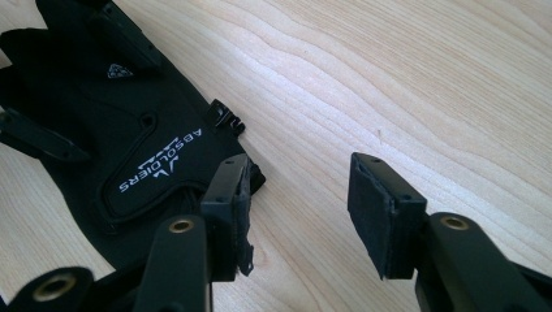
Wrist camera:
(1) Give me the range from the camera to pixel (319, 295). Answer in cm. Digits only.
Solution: 14.8
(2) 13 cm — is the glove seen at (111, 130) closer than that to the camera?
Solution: No.
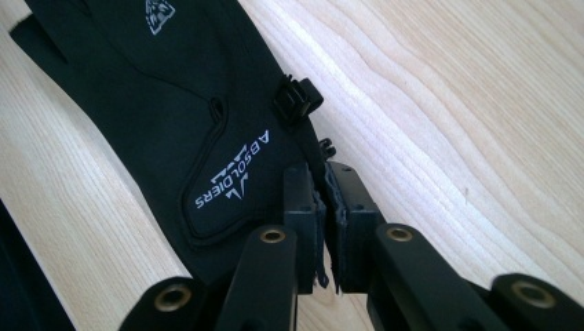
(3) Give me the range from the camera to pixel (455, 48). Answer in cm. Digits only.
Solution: 19.7
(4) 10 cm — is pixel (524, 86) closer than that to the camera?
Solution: No.
